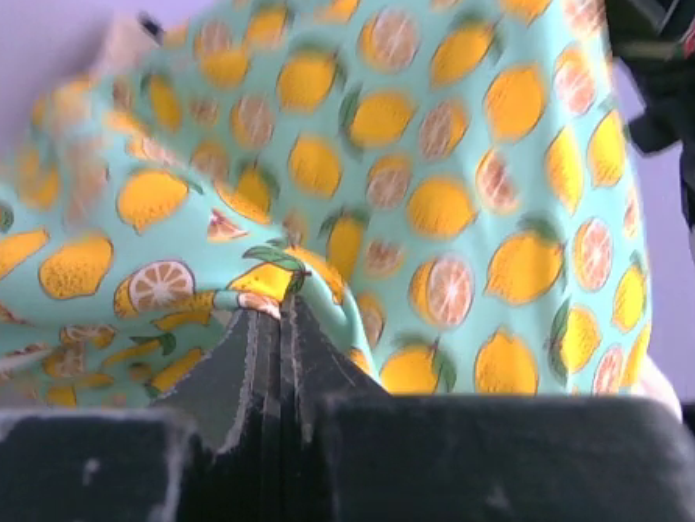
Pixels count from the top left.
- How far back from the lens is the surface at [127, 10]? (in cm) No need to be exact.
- 74 cm
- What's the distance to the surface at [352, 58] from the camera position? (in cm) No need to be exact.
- 21 cm
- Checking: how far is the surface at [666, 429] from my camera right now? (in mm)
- 36 mm
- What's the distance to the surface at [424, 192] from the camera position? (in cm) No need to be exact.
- 20 cm
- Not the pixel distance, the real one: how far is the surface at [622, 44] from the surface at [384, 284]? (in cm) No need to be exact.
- 16 cm
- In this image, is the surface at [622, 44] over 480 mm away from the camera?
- no
